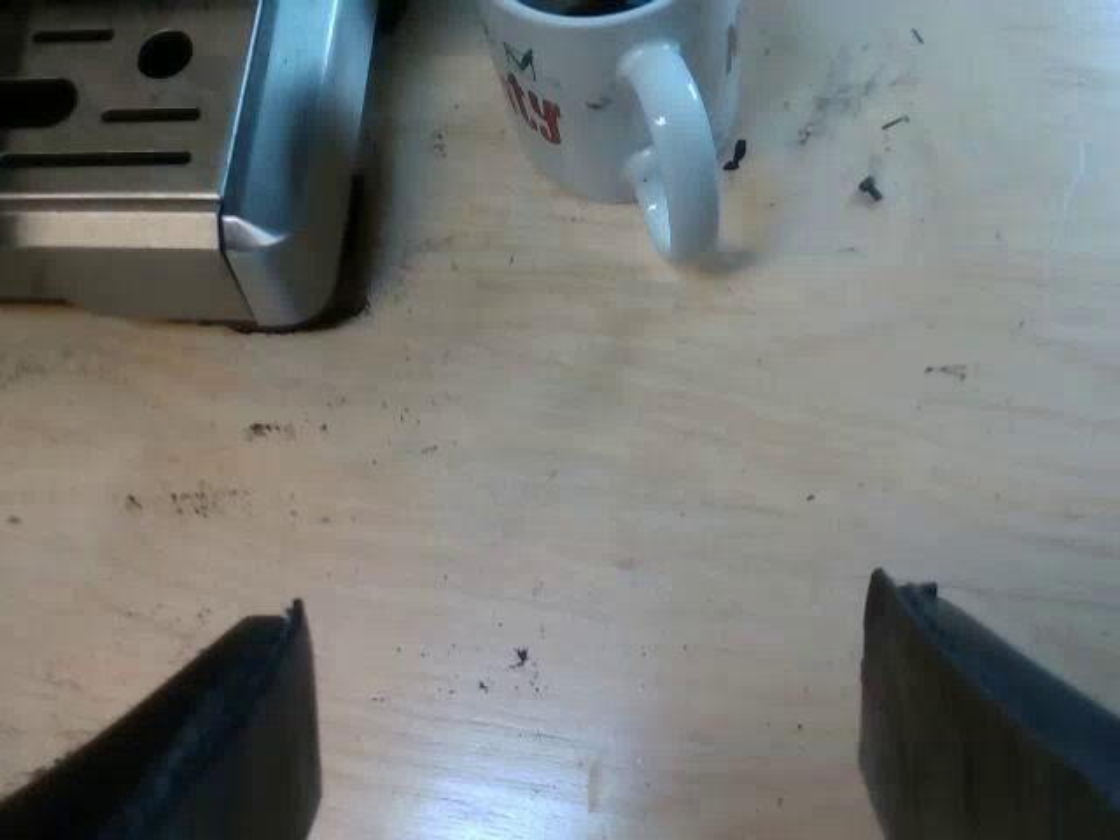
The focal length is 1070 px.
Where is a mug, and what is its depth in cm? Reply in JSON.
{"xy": [604, 88], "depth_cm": 32.2}
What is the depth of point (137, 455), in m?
0.378
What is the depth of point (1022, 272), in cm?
35.8
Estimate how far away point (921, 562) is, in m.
0.332
